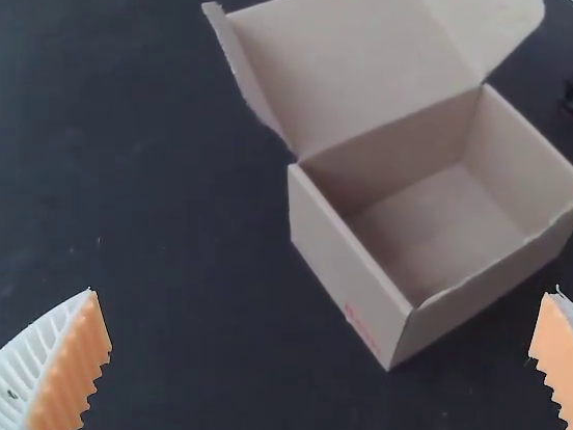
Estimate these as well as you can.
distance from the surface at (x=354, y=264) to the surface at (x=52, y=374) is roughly 24.9 centimeters
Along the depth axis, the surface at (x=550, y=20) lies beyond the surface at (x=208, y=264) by 20.6 centimeters.
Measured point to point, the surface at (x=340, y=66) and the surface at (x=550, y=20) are 41.2 centimeters apart.
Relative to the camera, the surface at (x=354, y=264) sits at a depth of 33.3 centimeters.
